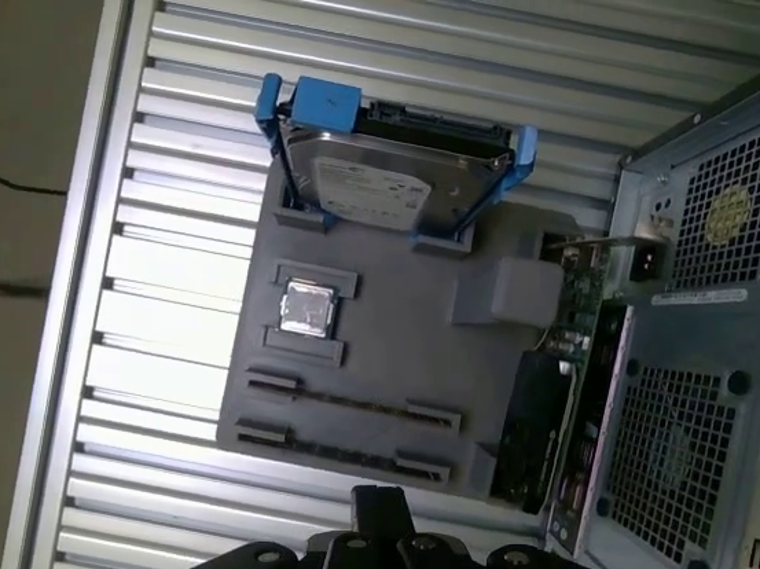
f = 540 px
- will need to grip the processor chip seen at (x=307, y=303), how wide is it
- Looks like 3.5 centimeters.
